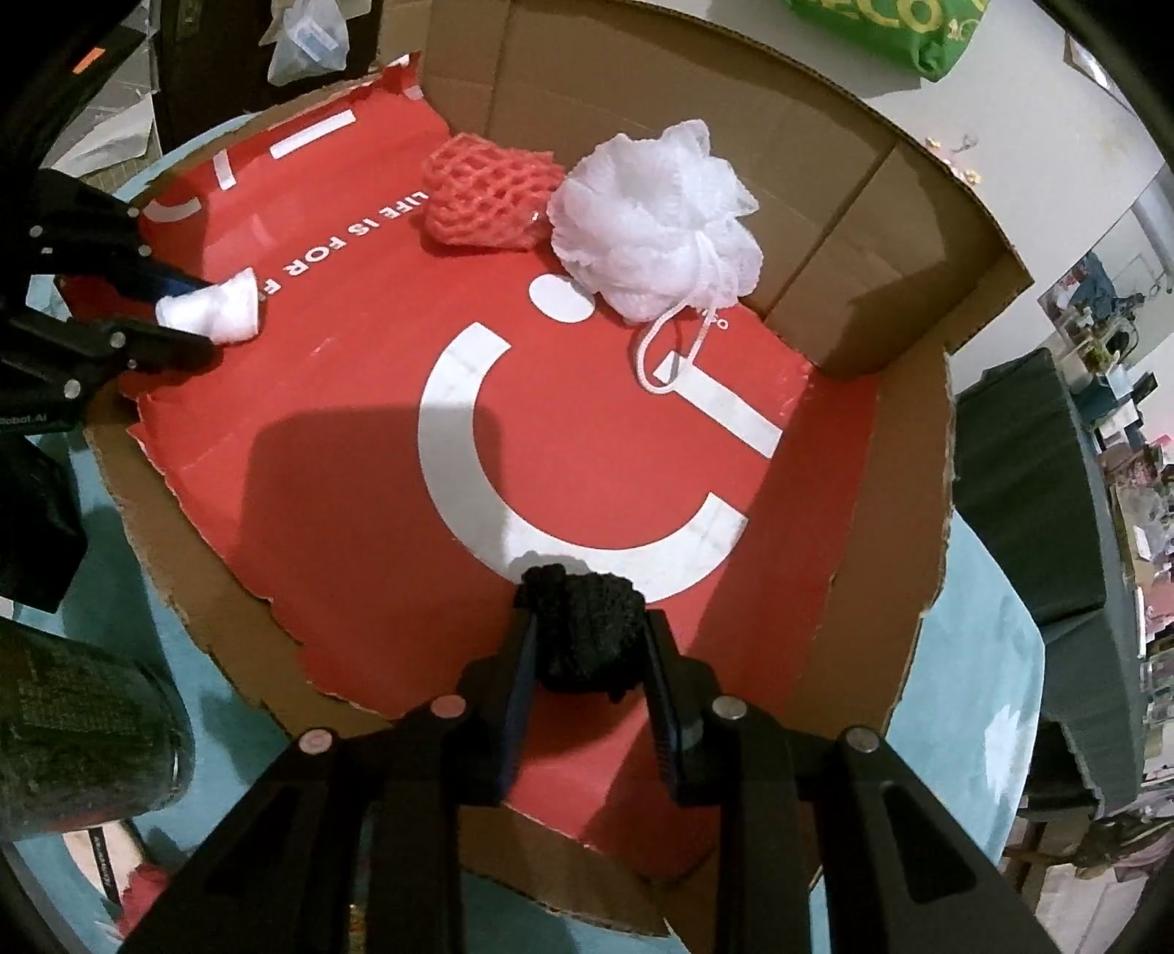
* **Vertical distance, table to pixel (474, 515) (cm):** 0.0
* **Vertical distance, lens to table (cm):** 14.0
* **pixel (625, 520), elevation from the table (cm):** 0.0
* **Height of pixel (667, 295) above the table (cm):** 2.7
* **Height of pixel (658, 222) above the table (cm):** 5.4
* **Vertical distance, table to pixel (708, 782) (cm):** 7.3
